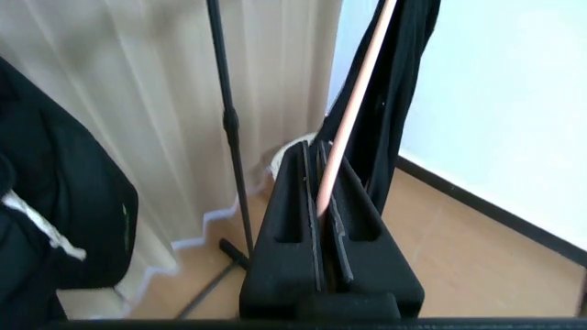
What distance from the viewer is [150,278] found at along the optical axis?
45.68 inches

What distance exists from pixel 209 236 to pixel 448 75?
1.229 m

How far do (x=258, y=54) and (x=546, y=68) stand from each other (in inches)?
38.92

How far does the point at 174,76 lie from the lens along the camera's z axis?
75.0 cm

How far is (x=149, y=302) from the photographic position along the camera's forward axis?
1.121 m

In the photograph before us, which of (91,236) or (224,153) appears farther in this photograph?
(224,153)

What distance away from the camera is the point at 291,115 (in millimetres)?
1401

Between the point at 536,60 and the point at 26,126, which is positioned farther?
the point at 536,60

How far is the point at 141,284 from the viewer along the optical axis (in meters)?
1.094

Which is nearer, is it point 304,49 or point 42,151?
point 42,151

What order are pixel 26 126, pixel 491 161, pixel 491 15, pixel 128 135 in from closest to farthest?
pixel 26 126 < pixel 128 135 < pixel 491 15 < pixel 491 161

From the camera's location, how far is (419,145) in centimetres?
150.9

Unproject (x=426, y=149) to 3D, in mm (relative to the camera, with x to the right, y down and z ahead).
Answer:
(692, -72, 1500)

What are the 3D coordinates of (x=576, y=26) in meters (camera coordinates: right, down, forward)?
(0.877, -0.423, 0.904)

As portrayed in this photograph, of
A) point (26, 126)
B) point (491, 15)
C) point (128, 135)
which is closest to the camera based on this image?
point (26, 126)

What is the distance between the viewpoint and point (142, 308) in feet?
3.627

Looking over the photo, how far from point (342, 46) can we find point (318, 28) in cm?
19.0

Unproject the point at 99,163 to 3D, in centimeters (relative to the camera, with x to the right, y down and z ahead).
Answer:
(-28.1, 0.0, 43.1)

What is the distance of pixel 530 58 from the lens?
1.016 m

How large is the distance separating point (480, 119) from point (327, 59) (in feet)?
2.318

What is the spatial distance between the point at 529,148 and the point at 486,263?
53.0cm

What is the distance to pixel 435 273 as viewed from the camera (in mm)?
1273

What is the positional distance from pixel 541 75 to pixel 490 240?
772 millimetres
